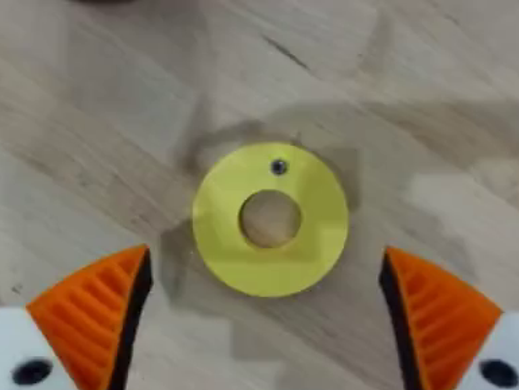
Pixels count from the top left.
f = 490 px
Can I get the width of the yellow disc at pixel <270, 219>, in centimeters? I'd estimate 8.8 centimeters.
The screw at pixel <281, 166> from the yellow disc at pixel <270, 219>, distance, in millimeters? Just about 35 millimeters.
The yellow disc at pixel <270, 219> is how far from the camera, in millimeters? The camera is 296 millimeters from the yellow disc at pixel <270, 219>.
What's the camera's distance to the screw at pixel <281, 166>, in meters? I'd say 0.276 meters.
